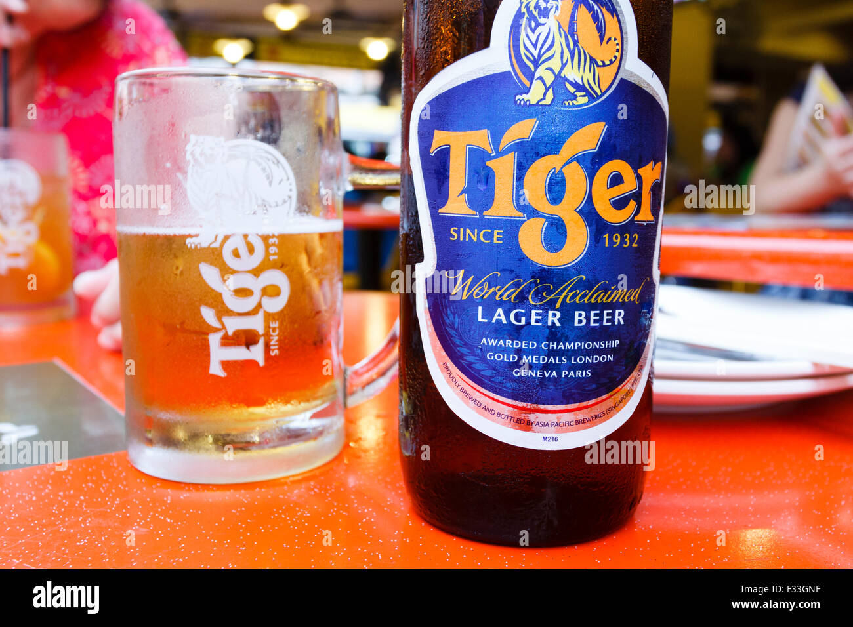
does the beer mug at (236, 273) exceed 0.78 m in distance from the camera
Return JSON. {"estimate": false}
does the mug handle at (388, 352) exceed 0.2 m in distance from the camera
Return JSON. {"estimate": true}
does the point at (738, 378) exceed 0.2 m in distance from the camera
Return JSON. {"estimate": true}
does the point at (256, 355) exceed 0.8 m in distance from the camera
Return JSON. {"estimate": false}
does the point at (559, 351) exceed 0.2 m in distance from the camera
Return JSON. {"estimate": true}
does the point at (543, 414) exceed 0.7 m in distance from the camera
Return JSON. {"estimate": false}
